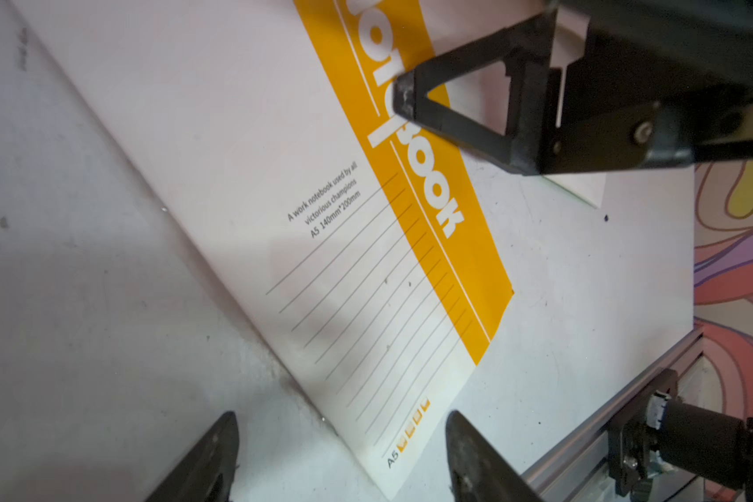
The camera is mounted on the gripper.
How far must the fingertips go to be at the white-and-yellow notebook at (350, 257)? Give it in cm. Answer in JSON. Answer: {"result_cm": 6.2}
